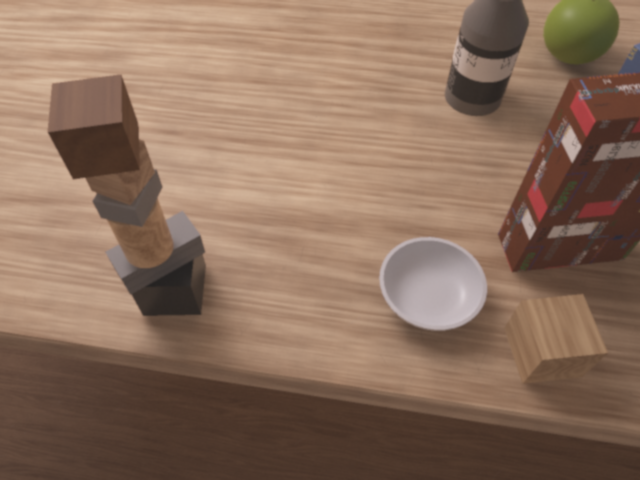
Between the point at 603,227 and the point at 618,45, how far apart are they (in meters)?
0.31

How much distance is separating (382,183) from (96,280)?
261mm

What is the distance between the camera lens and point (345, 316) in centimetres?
45.2

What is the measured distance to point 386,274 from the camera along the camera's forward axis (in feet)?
1.50

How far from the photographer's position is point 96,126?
0.934 ft

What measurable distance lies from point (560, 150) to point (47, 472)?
3.123 ft

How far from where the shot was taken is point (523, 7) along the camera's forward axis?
502 mm

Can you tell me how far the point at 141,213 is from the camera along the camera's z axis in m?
0.34

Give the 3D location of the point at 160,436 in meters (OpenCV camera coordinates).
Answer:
(-0.276, 0.339, 0.990)

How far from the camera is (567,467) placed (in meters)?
0.97

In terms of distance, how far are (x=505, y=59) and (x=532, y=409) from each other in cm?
30.2

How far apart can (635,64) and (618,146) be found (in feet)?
0.71

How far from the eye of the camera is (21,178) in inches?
20.81

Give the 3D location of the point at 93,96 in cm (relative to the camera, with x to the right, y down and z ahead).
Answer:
(-11.7, -7.4, 29.6)

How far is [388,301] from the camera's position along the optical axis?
17.15 inches

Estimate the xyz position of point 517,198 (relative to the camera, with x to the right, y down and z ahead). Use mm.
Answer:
(152, -32, 450)

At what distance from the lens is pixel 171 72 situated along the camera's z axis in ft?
2.01
